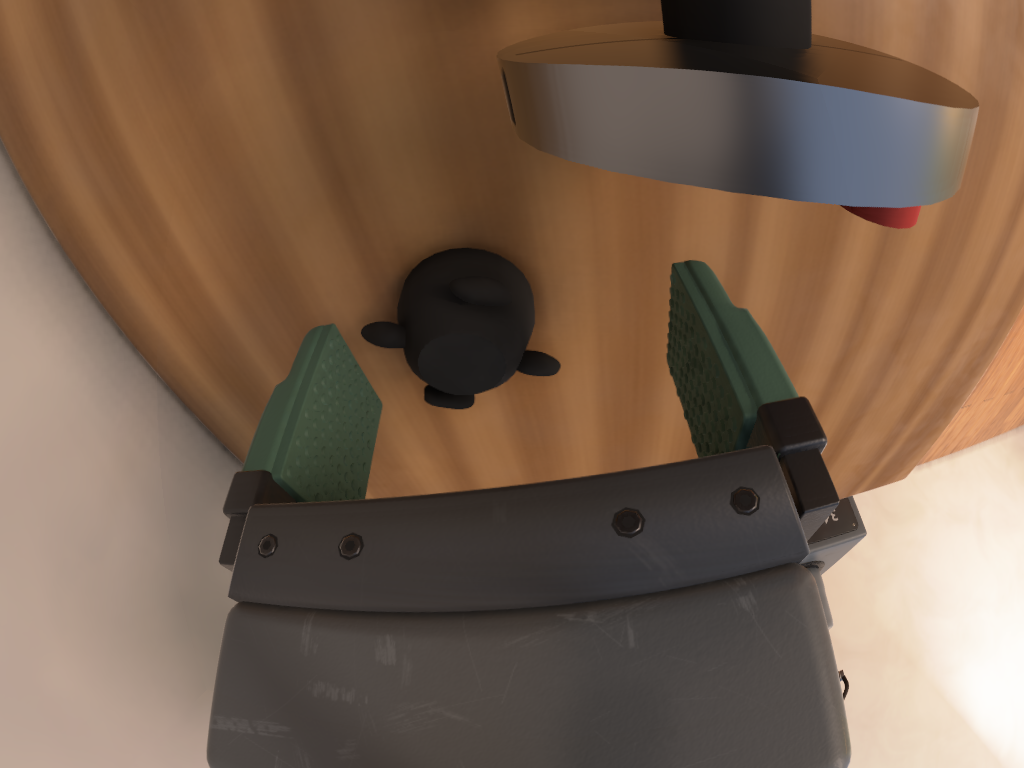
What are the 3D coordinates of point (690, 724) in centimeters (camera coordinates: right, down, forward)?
(2.1, 4.0, 4.0)

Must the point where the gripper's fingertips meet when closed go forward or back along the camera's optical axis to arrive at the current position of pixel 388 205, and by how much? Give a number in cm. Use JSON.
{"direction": "forward", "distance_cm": 2.0}

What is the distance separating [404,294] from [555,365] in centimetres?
6.4

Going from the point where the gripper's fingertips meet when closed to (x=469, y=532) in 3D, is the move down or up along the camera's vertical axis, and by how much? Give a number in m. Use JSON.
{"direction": "down", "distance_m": 0.035}

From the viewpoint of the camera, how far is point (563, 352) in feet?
0.683

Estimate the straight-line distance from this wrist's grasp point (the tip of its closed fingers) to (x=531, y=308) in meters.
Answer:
0.047

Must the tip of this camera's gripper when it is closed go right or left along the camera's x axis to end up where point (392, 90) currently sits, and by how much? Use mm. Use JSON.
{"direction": "left", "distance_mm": 37}

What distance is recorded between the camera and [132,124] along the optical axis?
0.109m

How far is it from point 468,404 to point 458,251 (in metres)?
0.063

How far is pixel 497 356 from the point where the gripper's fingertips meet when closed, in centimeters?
2.9

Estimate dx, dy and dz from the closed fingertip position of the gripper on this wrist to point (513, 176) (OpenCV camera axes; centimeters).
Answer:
(0.2, -5.9, 1.4)

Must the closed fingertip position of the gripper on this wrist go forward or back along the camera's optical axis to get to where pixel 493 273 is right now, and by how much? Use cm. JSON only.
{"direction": "forward", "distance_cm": 2.9}

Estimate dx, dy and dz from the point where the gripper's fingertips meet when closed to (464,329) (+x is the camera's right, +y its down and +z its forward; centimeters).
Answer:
(-1.5, -0.6, 2.0)

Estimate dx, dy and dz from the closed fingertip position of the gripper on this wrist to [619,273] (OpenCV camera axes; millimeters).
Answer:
(45, -32, 45)

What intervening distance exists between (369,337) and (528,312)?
0.060 metres

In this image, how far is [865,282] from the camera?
174mm

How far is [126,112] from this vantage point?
0.344 feet

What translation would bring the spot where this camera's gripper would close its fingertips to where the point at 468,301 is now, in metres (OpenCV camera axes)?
(-0.013, -0.015, 0.016)

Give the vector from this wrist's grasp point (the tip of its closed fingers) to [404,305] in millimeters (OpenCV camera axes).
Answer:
(-39, -17, 34)

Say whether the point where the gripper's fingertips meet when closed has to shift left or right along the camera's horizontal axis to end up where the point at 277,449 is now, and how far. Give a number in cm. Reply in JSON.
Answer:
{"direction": "left", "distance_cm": 5.3}
